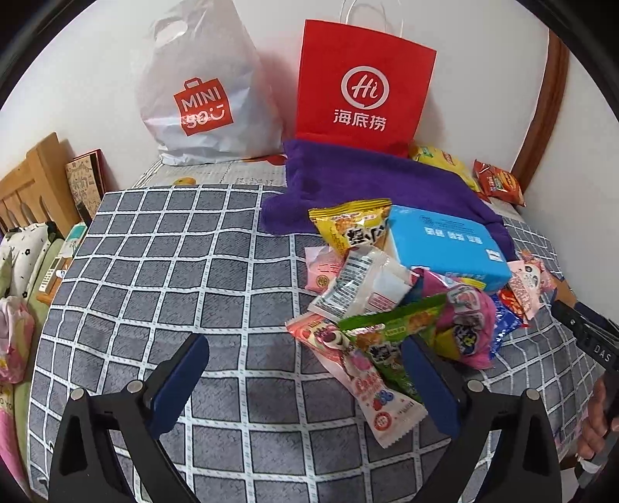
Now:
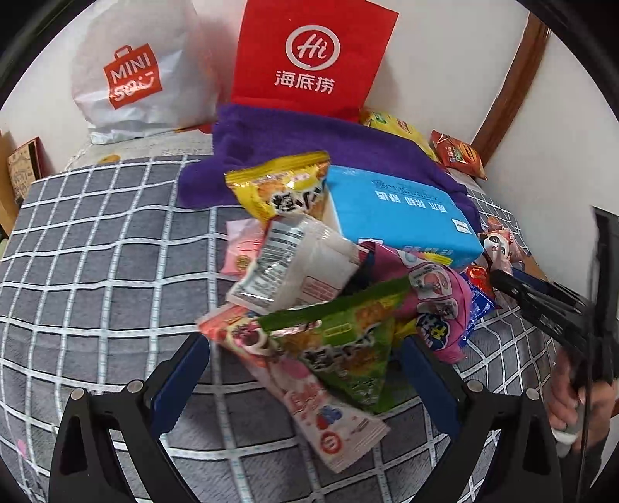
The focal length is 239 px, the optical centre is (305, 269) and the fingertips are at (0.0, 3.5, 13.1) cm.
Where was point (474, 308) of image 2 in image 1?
[502, 324]
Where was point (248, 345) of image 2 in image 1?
[327, 342]
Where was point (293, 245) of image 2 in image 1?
[364, 269]
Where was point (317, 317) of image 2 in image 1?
[381, 322]
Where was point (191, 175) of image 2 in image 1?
[273, 206]
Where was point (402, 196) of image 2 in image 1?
[445, 231]
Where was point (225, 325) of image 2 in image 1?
[308, 328]
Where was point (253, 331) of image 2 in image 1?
[330, 332]
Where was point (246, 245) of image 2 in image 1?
[324, 268]
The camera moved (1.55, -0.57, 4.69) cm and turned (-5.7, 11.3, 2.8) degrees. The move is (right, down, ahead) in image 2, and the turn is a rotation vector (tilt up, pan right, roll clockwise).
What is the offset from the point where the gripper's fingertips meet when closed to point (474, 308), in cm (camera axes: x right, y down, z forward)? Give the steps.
Match in image 1: (502, 324)
Lens distortion: too large to triangulate
Depth ≈ 17.1 cm
Right of the camera ≈ 15.1 cm
Down from the camera ≈ 3.6 cm
Offset = (right, down, depth) − fingertips = (15.1, 3.6, 17.1) − (0.0, 3.5, 13.1) = (15.1, 0.1, 4.0) cm
If I closed now, would that point be between the fingertips? no
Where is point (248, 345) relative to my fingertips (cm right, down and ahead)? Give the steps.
Match in image 1: (327, 342)
Lens distortion: too large to triangulate
Depth ≈ 12.1 cm
Right of the camera ≈ -3.1 cm
Down from the camera ≈ 4.1 cm
Offset = (right, down, depth) − fingertips = (-3.1, 4.1, 12.1) − (0.0, 3.5, 13.1) = (-3.1, 0.6, -1.0) cm
If I closed now, would that point be between the fingertips? maybe
